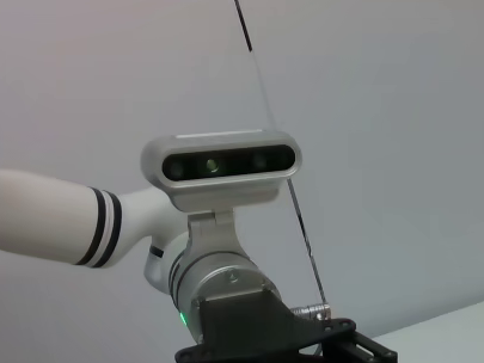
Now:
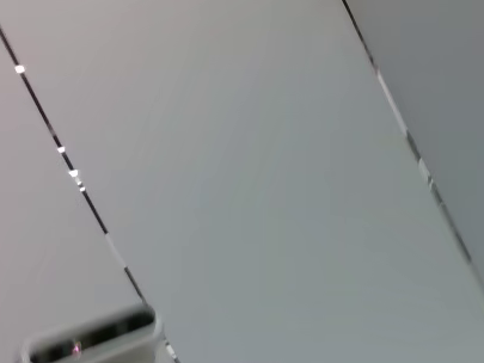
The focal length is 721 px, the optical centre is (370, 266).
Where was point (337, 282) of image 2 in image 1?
[469, 140]
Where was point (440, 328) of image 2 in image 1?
out of view
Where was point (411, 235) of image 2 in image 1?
out of view
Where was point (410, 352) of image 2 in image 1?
out of view
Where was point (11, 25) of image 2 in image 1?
out of view
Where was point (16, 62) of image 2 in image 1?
out of view
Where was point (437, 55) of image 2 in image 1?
out of view
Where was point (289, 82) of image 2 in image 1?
out of view
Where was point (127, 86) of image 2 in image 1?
out of view
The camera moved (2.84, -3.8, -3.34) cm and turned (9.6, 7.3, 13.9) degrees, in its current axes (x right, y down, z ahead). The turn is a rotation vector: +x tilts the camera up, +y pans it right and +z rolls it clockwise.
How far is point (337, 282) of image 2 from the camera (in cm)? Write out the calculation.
Same point in image 1: (469, 140)
Lens distortion: small
Corrected for the turn = (469, 140) rotated by (-9.6, -7.3, -13.9) degrees = (358, 253)
Disparity in y = 253 - 282 = -29 px
Pixels from centre = 253 - 266 = -13 px
Depth = (focal length · move down - pixels from centre · move ahead) / disparity = (721 · (-3.8) - (-13) · (-3.34)) / (-29) = (-2739.8 - 43.42) / (-29) = -2783.22 / (-29) = 96.0 cm
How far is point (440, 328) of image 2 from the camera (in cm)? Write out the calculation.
Same point in image 1: out of view, so can't triangulate
Depth ≈ 97.9 cm
